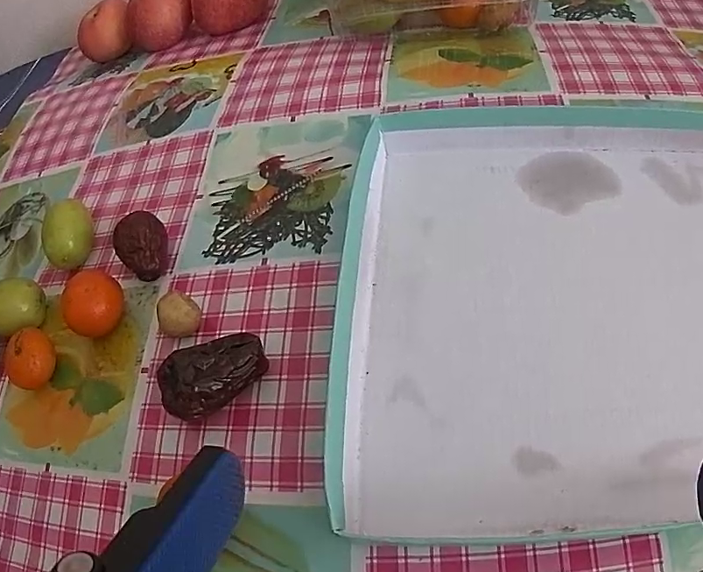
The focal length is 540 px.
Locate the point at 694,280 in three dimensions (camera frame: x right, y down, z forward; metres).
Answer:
(0.172, -0.003, 0.232)

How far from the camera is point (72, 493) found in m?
0.243

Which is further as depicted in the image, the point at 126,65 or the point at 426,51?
the point at 126,65

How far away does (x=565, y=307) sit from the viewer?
0.793 ft

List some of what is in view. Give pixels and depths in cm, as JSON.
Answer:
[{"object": "tray", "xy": [344, 362], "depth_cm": 22.9}]

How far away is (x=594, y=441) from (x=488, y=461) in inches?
1.83

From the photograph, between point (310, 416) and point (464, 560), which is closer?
point (464, 560)

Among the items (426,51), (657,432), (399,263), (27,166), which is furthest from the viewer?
(27,166)

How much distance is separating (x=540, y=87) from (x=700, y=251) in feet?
0.527

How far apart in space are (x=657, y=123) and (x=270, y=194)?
241 millimetres

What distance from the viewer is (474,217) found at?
28.4 centimetres

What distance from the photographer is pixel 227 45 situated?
0.467 meters

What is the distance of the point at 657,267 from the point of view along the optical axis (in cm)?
24.2

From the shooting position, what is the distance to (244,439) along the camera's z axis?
0.243m

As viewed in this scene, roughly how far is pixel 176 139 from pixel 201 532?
347 millimetres

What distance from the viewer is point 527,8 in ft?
1.238

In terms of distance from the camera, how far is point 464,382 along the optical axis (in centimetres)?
23.3

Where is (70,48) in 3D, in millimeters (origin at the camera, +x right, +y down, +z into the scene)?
(-380, -298, 580)
